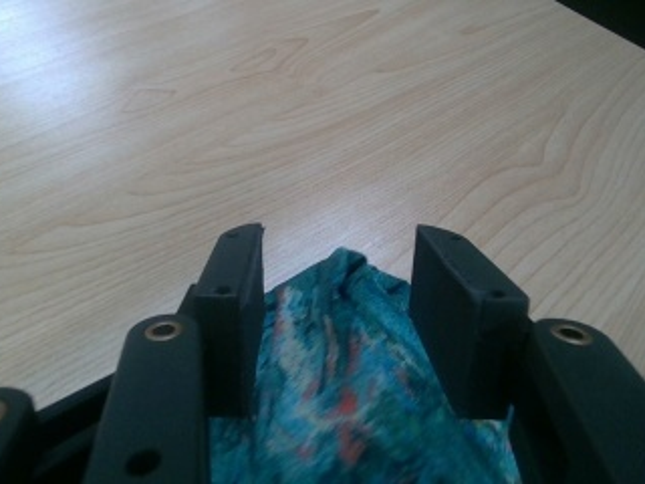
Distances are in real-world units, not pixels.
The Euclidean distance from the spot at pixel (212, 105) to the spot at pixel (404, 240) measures 0.126 metres.
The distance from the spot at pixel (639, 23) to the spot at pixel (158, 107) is 0.408 metres.
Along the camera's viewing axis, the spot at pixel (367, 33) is 0.298 metres out.
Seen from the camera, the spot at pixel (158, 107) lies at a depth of 0.227 metres.
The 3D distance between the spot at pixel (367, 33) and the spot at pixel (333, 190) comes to 0.146 metres.
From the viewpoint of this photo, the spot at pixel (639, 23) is 0.385 metres away.
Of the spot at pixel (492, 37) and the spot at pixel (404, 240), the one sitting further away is the spot at pixel (492, 37).
